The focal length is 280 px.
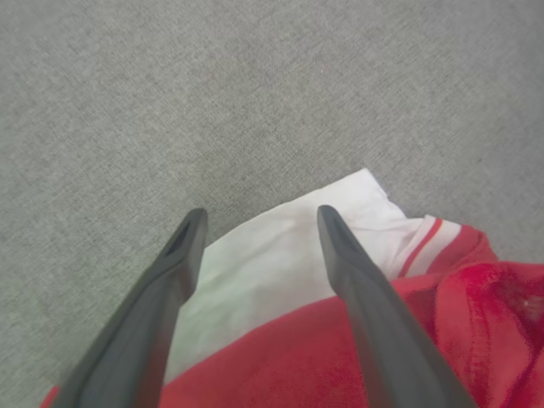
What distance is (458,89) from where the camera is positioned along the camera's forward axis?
0.16m

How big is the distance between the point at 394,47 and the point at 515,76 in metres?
0.09

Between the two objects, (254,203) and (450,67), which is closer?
(254,203)

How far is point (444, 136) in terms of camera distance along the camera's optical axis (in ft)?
0.51

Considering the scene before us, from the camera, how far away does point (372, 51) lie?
0.16 m

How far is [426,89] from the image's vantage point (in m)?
0.16

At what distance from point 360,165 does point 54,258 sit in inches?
6.25

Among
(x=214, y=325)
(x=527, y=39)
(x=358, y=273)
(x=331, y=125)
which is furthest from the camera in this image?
(x=527, y=39)

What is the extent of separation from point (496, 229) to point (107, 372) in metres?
0.19

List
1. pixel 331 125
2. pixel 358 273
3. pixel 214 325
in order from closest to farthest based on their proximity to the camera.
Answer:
pixel 358 273, pixel 214 325, pixel 331 125

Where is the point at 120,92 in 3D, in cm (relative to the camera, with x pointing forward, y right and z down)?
(14.6, -8.1, -6.0)

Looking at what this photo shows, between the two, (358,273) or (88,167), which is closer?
(358,273)

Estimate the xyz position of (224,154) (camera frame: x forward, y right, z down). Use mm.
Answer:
(144, -25, -26)

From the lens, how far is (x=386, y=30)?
0.537 feet

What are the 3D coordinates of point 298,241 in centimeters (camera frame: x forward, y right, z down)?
(14.1, 1.3, 1.9)

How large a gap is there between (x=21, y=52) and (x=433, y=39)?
24.5cm

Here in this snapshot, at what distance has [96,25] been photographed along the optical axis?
0.505 ft

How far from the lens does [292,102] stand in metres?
0.15

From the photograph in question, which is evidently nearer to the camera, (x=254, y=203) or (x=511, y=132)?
(x=254, y=203)

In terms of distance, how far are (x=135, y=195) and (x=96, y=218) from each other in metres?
0.02

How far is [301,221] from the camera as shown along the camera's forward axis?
141 millimetres

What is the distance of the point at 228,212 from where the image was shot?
0.456 feet

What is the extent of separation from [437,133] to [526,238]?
0.08 metres
